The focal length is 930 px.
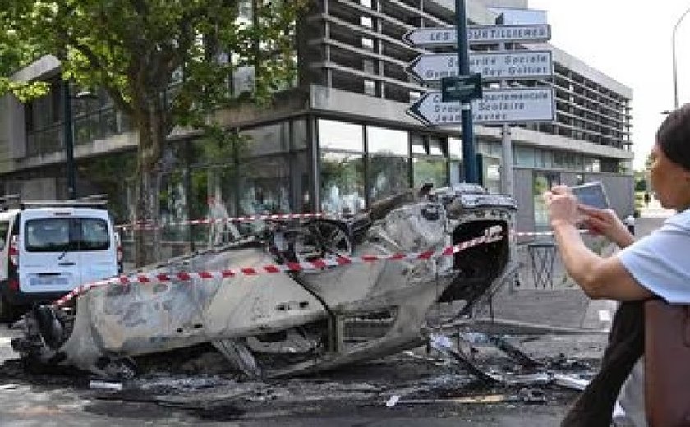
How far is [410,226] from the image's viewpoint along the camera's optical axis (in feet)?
24.8

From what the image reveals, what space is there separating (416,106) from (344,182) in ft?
21.3

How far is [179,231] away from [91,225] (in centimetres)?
735

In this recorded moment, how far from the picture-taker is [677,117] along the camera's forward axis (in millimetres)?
2250

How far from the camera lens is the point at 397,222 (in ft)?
25.1

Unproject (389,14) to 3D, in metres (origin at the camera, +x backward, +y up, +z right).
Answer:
(-20.34, 4.38, 0.98)

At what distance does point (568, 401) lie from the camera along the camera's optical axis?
271 inches

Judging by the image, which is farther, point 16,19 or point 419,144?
point 419,144

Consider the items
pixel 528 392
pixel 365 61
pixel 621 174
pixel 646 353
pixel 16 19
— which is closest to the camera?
pixel 646 353

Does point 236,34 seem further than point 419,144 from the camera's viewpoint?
No

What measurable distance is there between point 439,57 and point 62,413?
25.1 ft

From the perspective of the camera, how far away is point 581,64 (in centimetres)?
3562

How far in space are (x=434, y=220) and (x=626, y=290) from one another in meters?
5.31

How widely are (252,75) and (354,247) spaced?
10500 millimetres

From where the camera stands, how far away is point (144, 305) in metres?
8.06

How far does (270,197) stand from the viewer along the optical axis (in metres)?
19.0

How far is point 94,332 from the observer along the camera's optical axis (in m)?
8.26

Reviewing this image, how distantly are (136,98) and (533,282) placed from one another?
24.4 ft

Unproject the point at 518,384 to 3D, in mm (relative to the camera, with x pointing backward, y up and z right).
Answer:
(-7441, -1377, 1397)

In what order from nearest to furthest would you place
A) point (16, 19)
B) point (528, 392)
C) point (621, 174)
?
point (528, 392)
point (16, 19)
point (621, 174)

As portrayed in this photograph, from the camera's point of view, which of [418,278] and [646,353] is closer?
[646,353]

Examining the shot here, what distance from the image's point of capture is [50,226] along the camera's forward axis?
47.2 feet

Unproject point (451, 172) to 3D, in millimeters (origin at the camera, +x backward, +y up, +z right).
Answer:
(-23906, 1072, 2748)
